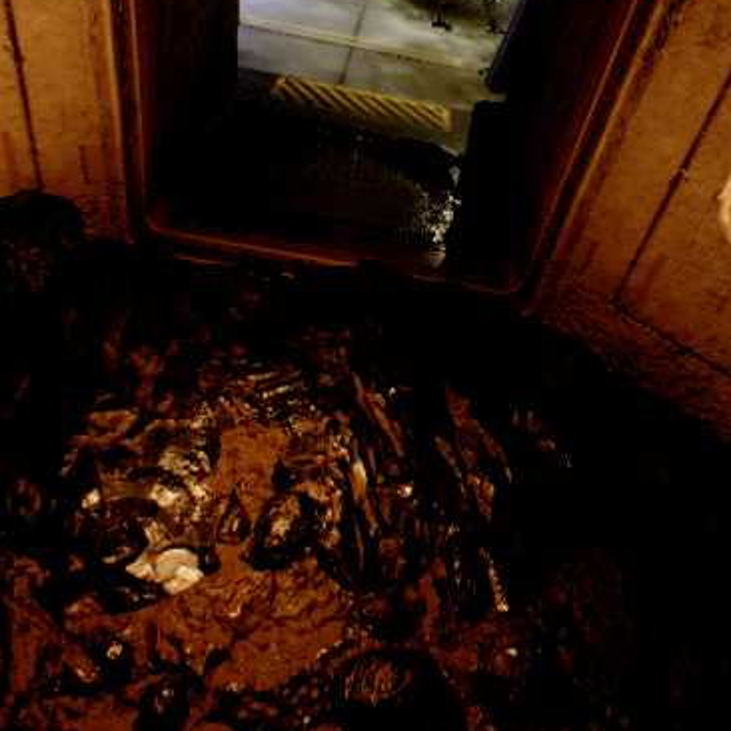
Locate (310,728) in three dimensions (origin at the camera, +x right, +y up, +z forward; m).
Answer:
(-0.14, -0.89, 1.72)

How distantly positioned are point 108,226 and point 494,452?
2.03 metres

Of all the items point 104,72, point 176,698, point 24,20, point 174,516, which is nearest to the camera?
point 176,698

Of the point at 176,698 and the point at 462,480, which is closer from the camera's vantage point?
the point at 176,698

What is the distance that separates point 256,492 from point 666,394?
1893 mm

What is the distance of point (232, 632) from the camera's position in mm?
1844

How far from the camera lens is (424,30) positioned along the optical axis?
6.53 metres

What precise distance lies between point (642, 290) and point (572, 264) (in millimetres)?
329

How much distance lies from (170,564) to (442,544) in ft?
2.71

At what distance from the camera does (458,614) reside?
1987 mm

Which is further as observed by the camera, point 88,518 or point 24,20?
point 24,20

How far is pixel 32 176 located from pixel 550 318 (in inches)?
95.0

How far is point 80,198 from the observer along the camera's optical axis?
110 inches

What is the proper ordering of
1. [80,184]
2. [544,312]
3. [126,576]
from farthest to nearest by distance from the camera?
[544,312] > [80,184] > [126,576]

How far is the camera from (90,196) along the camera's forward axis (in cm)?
282

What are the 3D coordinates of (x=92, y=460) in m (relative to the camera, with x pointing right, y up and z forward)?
(-0.84, -0.28, 2.04)

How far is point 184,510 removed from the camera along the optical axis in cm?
206

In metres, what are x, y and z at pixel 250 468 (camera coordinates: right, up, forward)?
(-0.38, -0.33, 2.22)

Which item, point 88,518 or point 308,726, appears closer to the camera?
point 308,726

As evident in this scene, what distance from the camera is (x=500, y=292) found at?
126 inches

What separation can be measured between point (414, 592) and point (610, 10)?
231 cm

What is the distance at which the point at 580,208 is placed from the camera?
2701 millimetres

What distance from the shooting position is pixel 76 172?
2705mm
